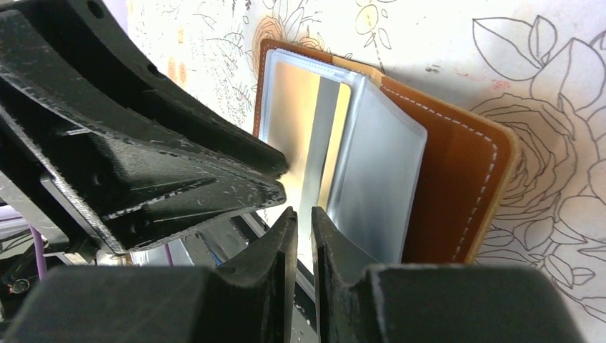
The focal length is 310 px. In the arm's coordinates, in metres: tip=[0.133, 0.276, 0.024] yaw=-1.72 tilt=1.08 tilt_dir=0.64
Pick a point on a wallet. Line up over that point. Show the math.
Wallet: pixel (472, 146)
Where the gripper would land: (334, 205)
Error right in the picture ≈ 0.070 m
Error up in the picture ≈ 0.038 m
Picture right, in the arm's axes = (cos(yaw), sin(yaw)) = (cos(-1.72), sin(-1.72)) = (-0.149, -0.989)
Picture up, in the arm's axes = (-sin(yaw), cos(yaw)) = (0.989, -0.149)
Move = error right · picture right + error up · picture up = 0.070 · (-0.149, -0.989) + 0.038 · (0.989, -0.149) = (0.027, -0.075) m
New position = tip + move = (0.133, 0.276) + (0.027, -0.075) = (0.160, 0.201) m
Distance to move = √(0.027² + (-0.075)²) = 0.080 m
Lined up already (within 0.02 m)? 0.080 ≥ 0.02, so no
